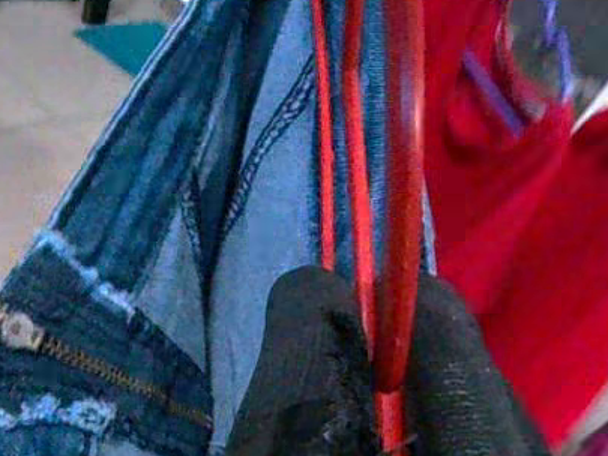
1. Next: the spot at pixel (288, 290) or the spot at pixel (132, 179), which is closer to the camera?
spot at pixel (288, 290)
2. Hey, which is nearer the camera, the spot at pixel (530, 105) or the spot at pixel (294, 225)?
spot at pixel (294, 225)
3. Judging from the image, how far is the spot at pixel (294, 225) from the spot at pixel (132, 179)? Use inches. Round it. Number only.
2
